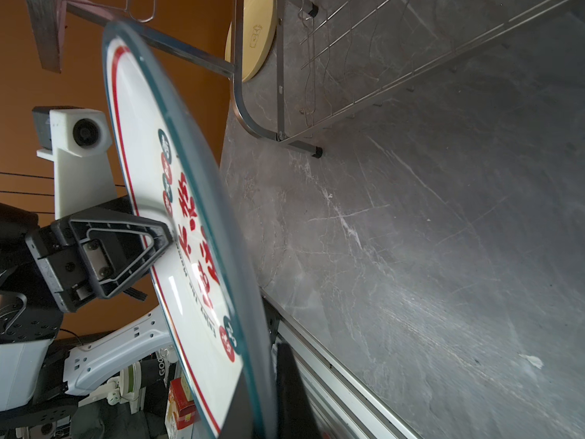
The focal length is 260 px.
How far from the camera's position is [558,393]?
0.720 feet

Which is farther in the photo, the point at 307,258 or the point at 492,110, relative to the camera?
the point at 307,258

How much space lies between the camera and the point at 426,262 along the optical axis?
29.0cm

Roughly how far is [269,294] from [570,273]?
1.261ft

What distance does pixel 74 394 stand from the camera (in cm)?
39.7

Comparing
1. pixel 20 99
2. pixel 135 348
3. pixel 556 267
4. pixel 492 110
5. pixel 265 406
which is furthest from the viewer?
pixel 20 99

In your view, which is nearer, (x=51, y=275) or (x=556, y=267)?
(x=51, y=275)

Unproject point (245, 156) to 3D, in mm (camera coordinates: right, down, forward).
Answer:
(-111, -135, 585)

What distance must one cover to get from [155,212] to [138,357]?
35.0 cm

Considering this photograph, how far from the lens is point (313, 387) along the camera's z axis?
404 mm

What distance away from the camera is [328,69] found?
0.402m

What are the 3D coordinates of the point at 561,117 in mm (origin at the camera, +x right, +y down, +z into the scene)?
(207, -74, 219)

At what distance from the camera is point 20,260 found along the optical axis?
214 millimetres

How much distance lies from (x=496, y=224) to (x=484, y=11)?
0.188 metres

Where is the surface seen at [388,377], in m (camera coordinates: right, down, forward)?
(0.107, 0.167, 0.318)

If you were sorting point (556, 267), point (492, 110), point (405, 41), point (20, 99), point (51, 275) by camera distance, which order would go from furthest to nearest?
point (20, 99)
point (405, 41)
point (492, 110)
point (556, 267)
point (51, 275)

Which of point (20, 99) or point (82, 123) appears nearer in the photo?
point (82, 123)

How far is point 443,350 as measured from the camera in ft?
0.909

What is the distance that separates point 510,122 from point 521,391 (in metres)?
0.208

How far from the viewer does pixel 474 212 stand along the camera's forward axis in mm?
260

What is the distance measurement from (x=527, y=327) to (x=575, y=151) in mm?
132

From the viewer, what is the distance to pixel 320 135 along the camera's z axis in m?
0.409

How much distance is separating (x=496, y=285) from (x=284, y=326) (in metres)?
0.308
